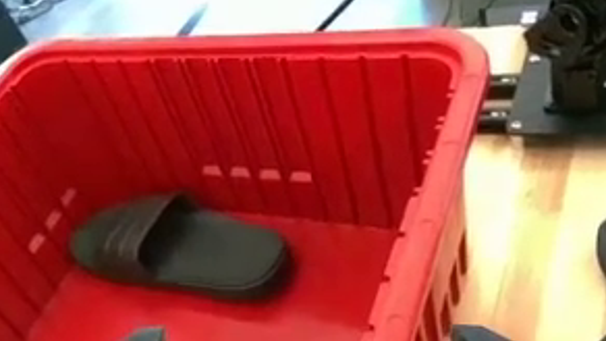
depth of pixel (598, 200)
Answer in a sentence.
Seen from the camera, pixel (598, 200) lies at a depth of 24.1 inches.
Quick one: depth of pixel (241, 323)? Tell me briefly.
The image puts pixel (241, 323) at a depth of 23.9 inches.
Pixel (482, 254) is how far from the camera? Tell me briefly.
Pixel (482, 254) appears at a camera distance of 23.7 inches.
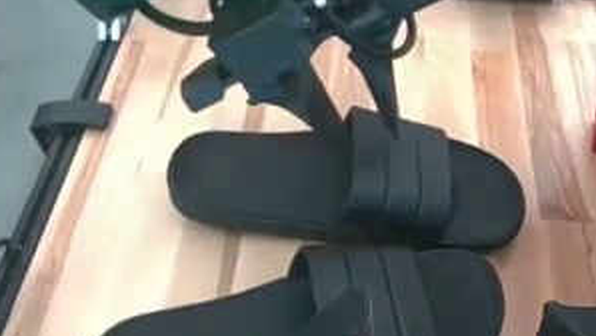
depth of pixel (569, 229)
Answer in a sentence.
Seen from the camera, pixel (569, 229) lies at a depth of 18.2 inches.
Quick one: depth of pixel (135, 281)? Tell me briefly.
The image puts pixel (135, 281) at a depth of 18.1 inches.
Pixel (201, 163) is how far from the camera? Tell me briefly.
Pixel (201, 163) appears at a camera distance of 19.5 inches.
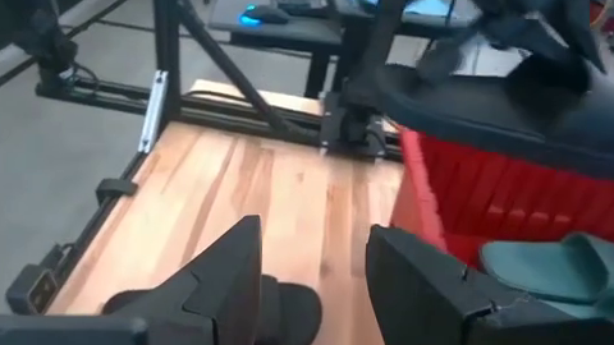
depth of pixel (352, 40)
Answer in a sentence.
Seen from the camera, pixel (352, 40) lies at a depth of 42.6 inches.
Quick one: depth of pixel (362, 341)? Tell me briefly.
The image puts pixel (362, 341) at a depth of 20.4 inches.
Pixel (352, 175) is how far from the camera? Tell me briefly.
Pixel (352, 175) appears at a camera distance of 30.0 inches.
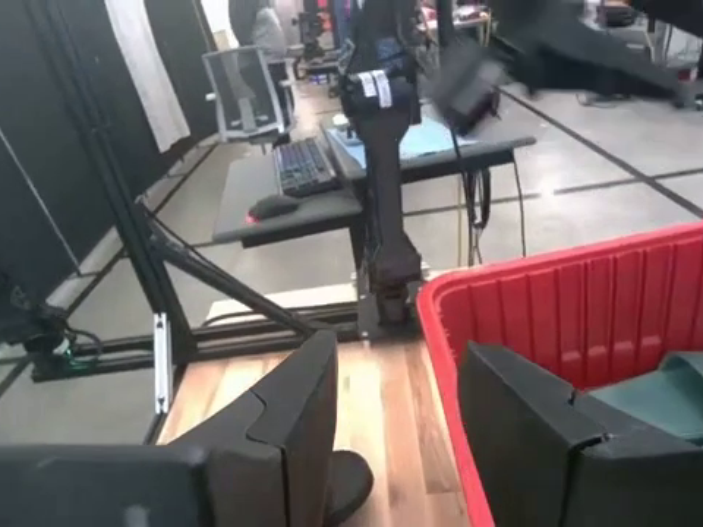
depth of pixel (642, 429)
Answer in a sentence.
Seen from the camera, pixel (642, 429) lies at a depth of 2.4 inches.
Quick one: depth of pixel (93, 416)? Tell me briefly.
The image puts pixel (93, 416) at a depth of 76.2 inches.
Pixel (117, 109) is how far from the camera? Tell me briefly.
Pixel (117, 109) appears at a camera distance of 148.2 inches.
